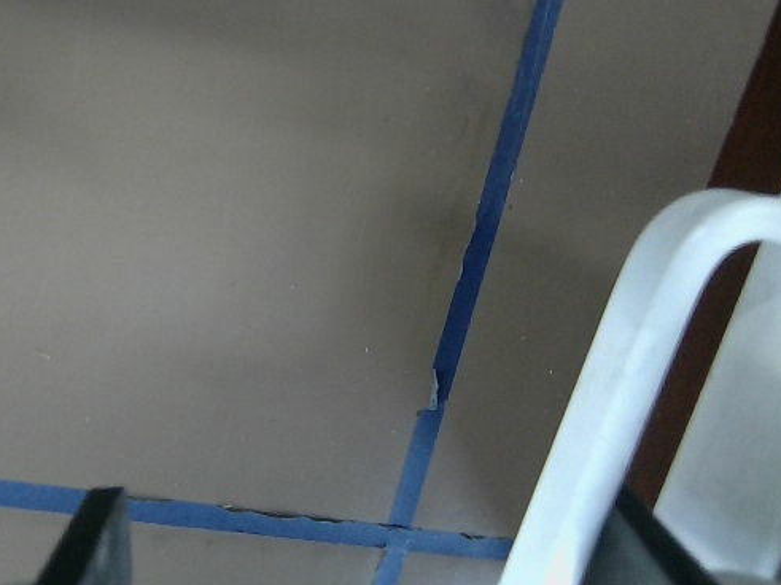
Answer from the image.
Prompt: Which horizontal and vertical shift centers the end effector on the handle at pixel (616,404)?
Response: 1.9 inches right, 1.1 inches up

